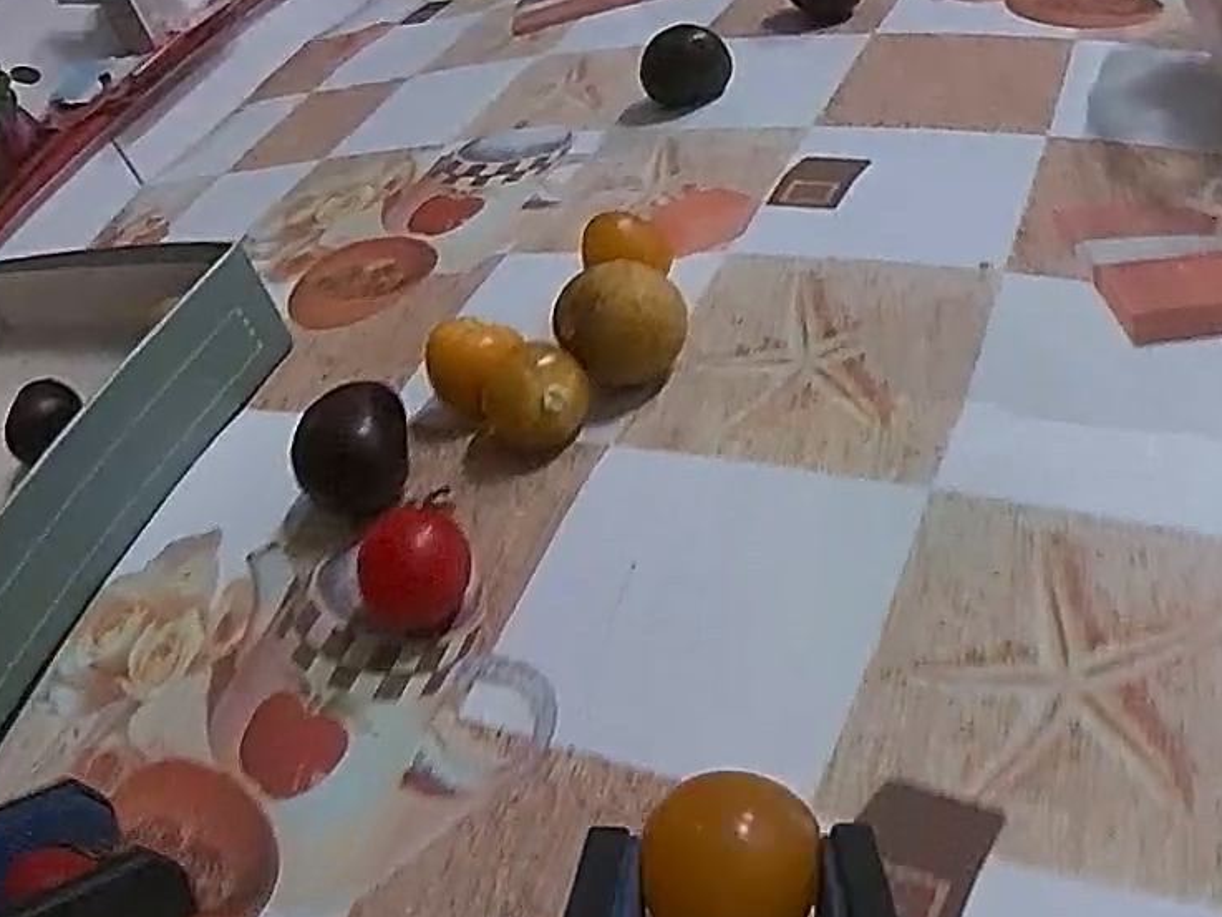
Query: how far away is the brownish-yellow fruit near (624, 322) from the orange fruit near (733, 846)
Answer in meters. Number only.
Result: 0.118
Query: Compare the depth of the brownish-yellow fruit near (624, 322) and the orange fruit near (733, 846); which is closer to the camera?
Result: orange fruit
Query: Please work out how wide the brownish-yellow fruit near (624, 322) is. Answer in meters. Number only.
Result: 0.024
